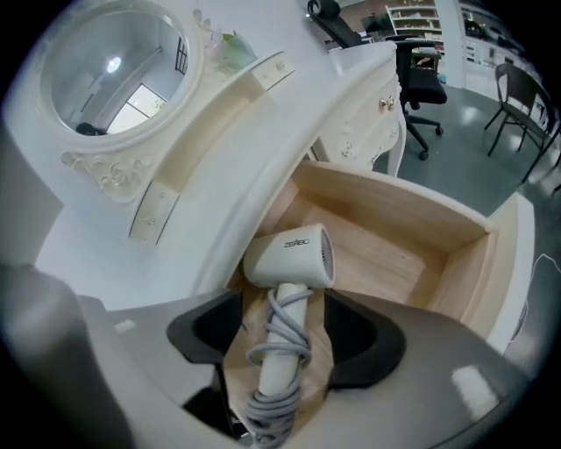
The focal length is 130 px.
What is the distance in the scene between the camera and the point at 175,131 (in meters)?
0.273

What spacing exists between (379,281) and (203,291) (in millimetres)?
184

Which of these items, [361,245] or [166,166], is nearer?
[361,245]

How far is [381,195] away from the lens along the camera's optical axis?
11.2cm

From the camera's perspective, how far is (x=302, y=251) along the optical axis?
125 millimetres

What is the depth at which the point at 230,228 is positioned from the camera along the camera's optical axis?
0.315ft

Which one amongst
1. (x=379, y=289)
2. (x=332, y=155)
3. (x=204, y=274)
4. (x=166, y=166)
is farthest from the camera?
(x=166, y=166)

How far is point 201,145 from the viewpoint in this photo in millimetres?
298

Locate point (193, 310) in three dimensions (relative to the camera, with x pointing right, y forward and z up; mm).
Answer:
(-42, 50, -41)

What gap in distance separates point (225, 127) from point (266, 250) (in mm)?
383

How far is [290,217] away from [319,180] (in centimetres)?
9.0

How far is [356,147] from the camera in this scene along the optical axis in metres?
0.180

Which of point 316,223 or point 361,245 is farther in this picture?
point 316,223

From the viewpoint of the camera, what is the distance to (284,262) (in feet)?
0.426

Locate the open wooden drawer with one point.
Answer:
(412, 210)

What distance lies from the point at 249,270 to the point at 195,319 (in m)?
0.110

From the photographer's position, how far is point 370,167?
239mm

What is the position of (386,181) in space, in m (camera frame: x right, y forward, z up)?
(0.096, 0.098, 0.039)

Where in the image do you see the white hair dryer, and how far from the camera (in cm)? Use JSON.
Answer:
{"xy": [290, 259], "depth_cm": 12.8}
